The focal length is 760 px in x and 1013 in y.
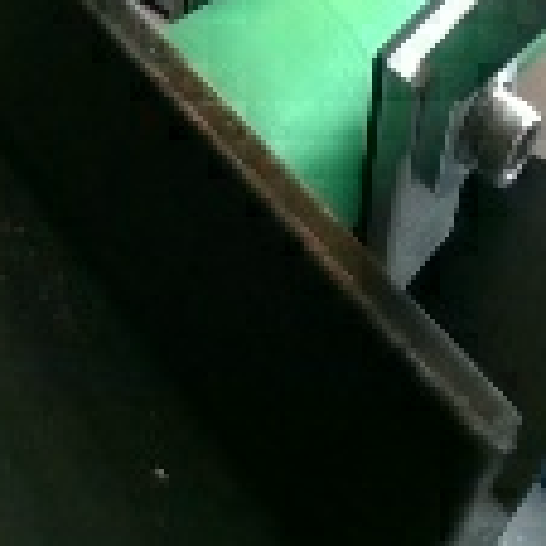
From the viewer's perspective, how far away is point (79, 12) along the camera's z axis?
0.105 metres

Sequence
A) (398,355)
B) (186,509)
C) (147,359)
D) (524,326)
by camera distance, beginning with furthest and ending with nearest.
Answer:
(524,326)
(147,359)
(186,509)
(398,355)

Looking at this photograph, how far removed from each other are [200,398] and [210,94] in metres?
0.040

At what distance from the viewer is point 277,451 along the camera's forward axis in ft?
0.353

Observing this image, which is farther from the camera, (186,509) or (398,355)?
(186,509)

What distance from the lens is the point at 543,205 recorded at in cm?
16.9

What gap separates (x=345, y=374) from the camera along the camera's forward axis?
0.089 meters

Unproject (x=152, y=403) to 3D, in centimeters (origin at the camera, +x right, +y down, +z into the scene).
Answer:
(-1.9, 1.5, 11.8)

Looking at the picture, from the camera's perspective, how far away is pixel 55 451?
0.095m

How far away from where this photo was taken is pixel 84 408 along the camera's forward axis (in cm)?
10.6

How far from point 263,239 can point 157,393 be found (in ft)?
0.129

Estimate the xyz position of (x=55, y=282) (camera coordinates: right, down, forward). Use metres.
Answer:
(-0.036, 0.001, 0.126)

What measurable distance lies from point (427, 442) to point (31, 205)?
0.089 meters

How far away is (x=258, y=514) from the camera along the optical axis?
0.116m

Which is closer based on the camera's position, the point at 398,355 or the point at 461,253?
the point at 398,355

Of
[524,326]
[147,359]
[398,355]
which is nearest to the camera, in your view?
[398,355]

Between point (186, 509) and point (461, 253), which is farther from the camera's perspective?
point (461, 253)

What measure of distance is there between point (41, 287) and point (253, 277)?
0.144ft

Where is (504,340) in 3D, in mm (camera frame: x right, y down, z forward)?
(53, 12, 172)

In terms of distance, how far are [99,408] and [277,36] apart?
2.08 inches

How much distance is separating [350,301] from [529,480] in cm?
10.3

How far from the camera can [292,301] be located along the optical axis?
92 mm

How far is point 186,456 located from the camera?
114mm
